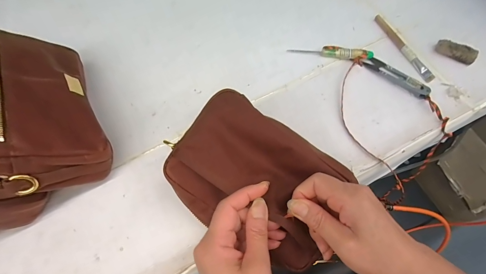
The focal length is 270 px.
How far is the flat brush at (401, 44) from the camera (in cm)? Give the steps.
Edges: (377, 15), (431, 81)
Real size parallel to the image plane ≈ 12.1 cm
Apparent size = √((431 − 377)² + (81 − 15)²) = 85 px
Depth = focal length × real size / apparent size = 270 × 12.1 / 85 = 38.4 cm
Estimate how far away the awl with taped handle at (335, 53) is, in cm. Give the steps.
Edges: (290, 49), (370, 59)
Real size parallel to the image plane ≈ 11.3 cm
Apparent size = √((370 − 290)² + (59 − 49)²) = 81 px
Depth = focal length × real size / apparent size = 270 × 11.3 / 81 = 37.7 cm
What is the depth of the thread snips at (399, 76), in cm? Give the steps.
Edges: (366, 59), (429, 95)
Real size parallel to the image plane ≈ 9.7 cm
Apparent size = √((429 − 366)² + (95 − 59)²) = 73 px
Depth = focal length × real size / apparent size = 270 × 9.7 / 73 = 35.9 cm
